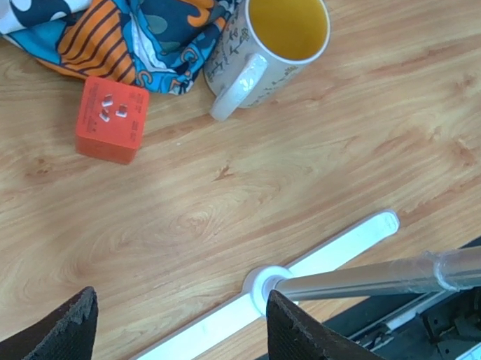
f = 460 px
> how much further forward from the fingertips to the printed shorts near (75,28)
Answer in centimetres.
34.6 centimetres
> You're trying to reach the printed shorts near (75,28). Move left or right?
left
